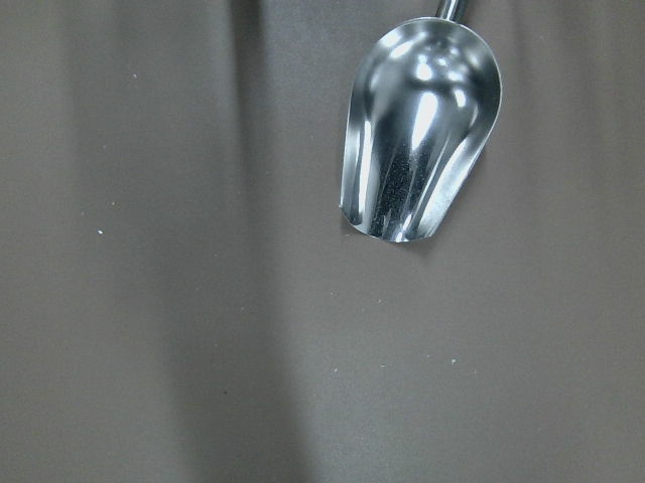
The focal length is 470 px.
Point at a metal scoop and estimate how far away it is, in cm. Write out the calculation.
Location: (426, 95)
Edge pixels: (351, 97), (486, 139)
Apparent span = √((486 − 351)² + (139 − 97)²) = 141 px
Physical span ≈ 9.5 cm
Depth = focal length × physical span / apparent span = 470 × 9.5 / 141 = 31.7 cm
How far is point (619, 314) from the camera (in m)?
0.34
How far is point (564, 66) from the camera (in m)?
0.34
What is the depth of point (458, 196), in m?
0.34
